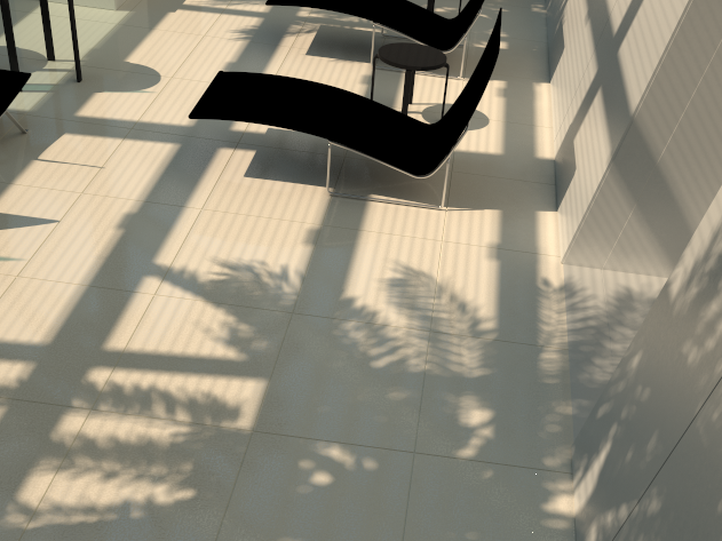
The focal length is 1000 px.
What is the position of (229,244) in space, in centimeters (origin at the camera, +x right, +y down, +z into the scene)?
(-84, -15, 664)

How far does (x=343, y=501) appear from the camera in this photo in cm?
459

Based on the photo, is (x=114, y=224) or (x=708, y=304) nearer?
(x=708, y=304)

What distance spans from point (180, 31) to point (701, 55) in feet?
18.2

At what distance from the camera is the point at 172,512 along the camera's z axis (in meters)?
4.45

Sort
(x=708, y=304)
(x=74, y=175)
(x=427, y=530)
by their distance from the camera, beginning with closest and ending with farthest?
1. (x=708, y=304)
2. (x=427, y=530)
3. (x=74, y=175)

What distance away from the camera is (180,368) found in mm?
5415

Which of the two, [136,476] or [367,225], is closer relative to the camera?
[136,476]

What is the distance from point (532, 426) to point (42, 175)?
13.1 feet

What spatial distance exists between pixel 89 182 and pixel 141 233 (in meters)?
0.82

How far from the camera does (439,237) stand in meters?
6.94

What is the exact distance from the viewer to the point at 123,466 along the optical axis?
4705mm

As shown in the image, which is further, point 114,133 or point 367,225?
point 114,133

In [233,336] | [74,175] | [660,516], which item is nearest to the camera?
[660,516]

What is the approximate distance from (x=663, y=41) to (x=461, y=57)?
4152mm

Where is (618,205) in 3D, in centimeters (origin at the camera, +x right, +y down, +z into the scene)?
(165, -41, 651)

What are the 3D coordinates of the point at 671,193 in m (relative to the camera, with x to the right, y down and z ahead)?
(1.96, -0.48, 6.42)

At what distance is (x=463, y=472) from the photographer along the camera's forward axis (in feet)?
15.8

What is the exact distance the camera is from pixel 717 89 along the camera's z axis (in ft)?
20.0

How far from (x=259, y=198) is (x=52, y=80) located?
2.58 m

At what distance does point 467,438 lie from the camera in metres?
5.06

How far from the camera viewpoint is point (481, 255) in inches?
266

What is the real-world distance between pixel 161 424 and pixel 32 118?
391cm
